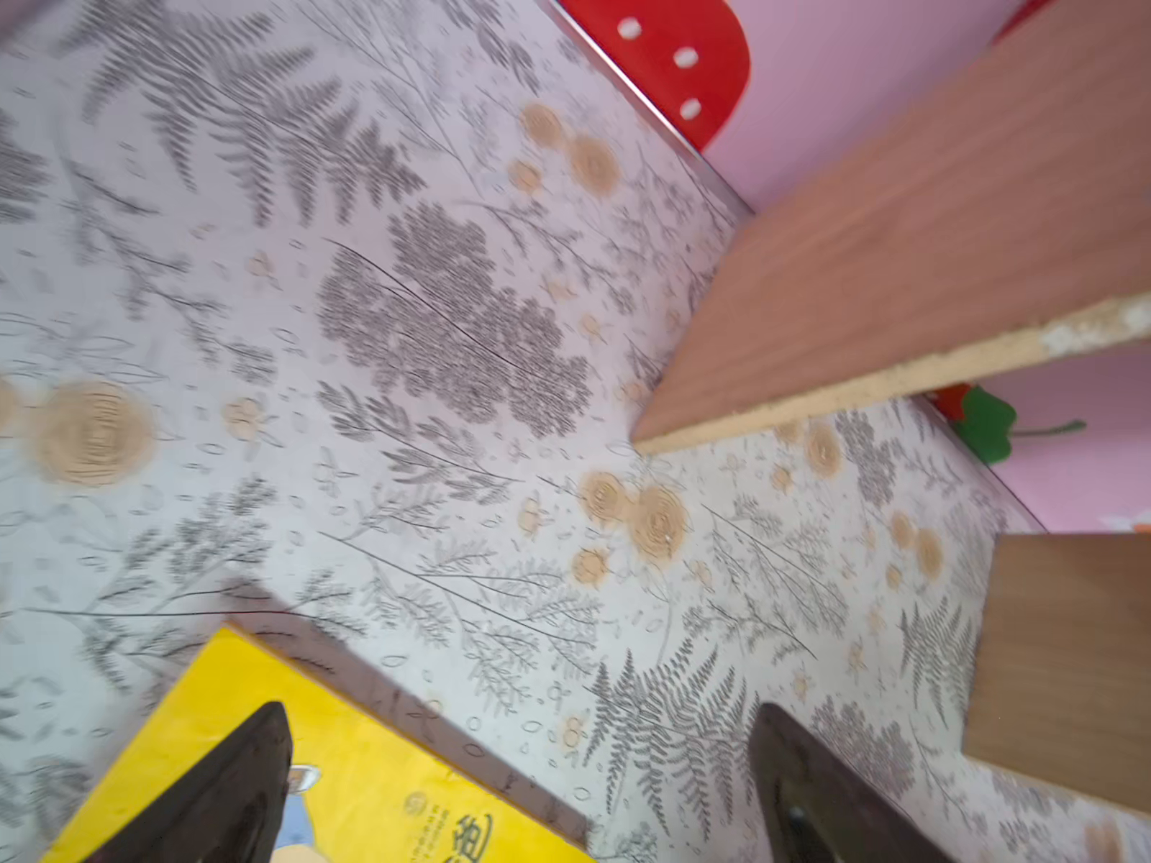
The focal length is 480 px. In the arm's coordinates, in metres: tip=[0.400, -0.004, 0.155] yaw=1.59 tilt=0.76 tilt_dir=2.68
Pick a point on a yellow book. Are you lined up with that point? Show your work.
Yellow book: at (377, 804)
Going straight down, the gripper lands at: (388, 630)
Gap right in the image ≈ -0.004 m
Gap up in the image ≈ -0.062 m
Image right, in the arm's axes = (cos(yaw), sin(yaw)) = (cos(1.59), sin(1.59)) = (-0.019, 1.000)
Image up, in the arm's axes = (-sin(yaw), cos(yaw)) = (-1.000, -0.019)
Move = gap right × image right + gap up × image up = -0.004 × (-0.019, 1.000) + (-0.062) × (-1.000, -0.019) = (0.062, -0.003) m
Goal = tip + move = (0.400, -0.004) + (0.062, -0.003) = (0.462, -0.007) m
Distance to move = √(0.062² + (-0.003)²) = 0.062 m
Lined up (within 0.02 m)? 0.062 ≥ 0.02, so no
